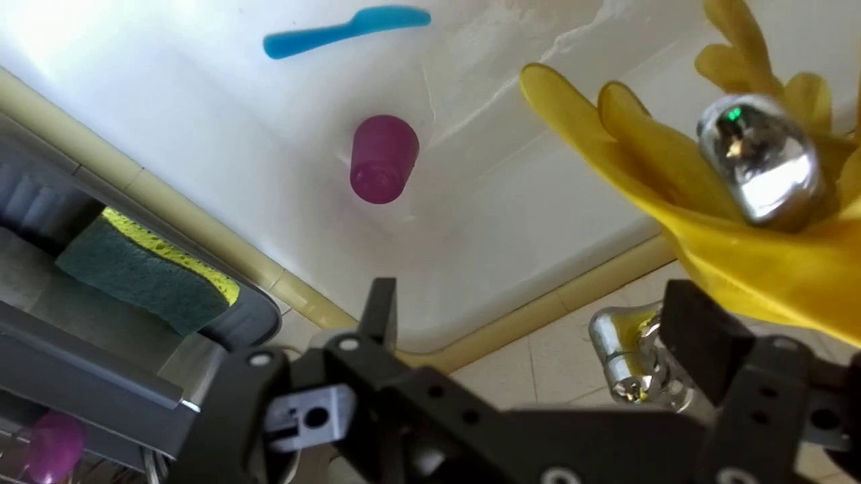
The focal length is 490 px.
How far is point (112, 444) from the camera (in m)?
0.385
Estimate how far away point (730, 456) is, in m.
0.073
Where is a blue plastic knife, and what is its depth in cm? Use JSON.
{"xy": [346, 30], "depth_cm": 50.1}
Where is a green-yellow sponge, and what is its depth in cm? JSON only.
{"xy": [148, 269], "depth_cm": 37.8}
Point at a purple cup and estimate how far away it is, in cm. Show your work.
Pixel: (383, 158)
Edges: (351, 156), (414, 163)
Size in the image = sqrt((414 - 351)^2 + (163 - 156)^2) = 63 px
Physical size ≈ 7.1 cm
Depth = focal length * physical size / size in the image = 490 * 7.1 / 63 = 55.2 cm
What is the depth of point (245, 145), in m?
0.512
